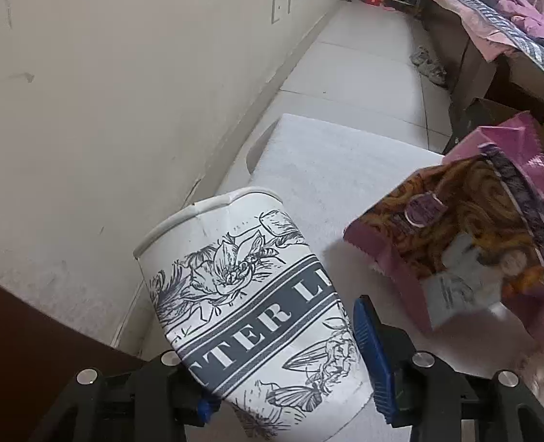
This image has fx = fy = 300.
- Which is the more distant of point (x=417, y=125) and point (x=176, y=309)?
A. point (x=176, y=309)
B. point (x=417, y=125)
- B. point (x=417, y=125)
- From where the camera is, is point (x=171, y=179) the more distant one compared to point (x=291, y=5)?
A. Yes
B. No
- B. No
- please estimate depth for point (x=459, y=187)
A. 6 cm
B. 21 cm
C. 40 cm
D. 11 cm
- D. 11 cm
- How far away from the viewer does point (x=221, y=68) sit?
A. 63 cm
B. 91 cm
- A. 63 cm
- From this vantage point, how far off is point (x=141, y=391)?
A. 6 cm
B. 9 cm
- A. 6 cm
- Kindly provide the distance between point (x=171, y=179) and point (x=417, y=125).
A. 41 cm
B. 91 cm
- B. 91 cm
